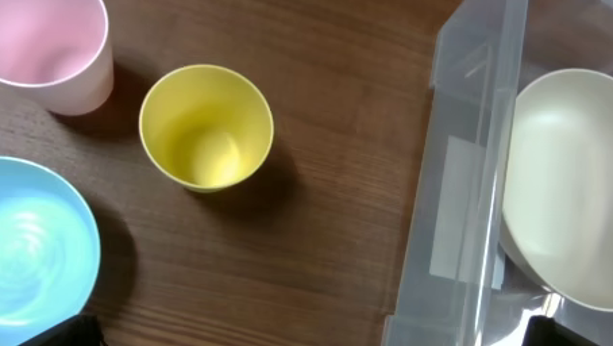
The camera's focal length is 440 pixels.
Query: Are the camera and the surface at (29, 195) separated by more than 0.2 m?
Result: Yes
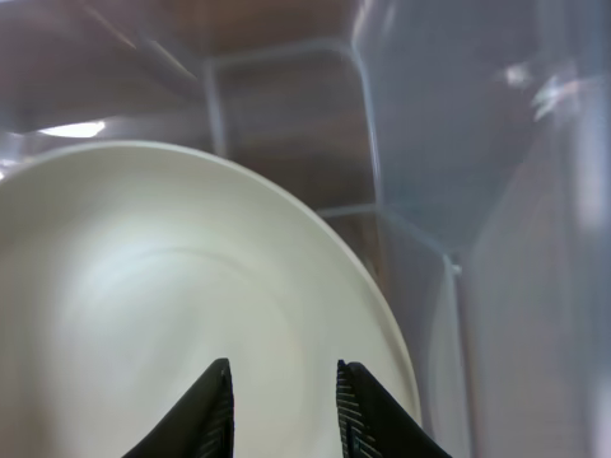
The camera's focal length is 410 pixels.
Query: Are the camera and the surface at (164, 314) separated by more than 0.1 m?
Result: Yes
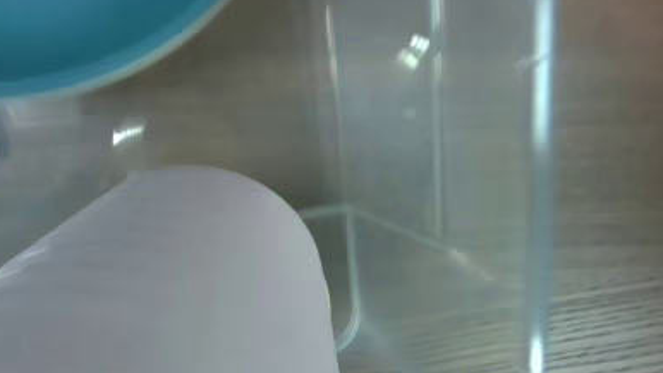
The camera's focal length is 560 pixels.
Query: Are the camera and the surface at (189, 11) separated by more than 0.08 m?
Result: Yes
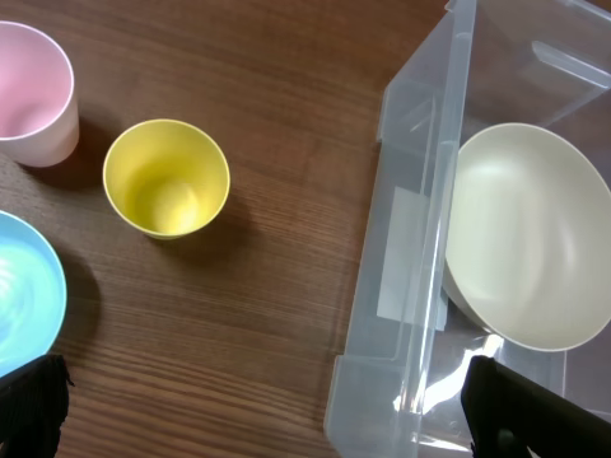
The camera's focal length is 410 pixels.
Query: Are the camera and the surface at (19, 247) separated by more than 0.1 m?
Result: Yes
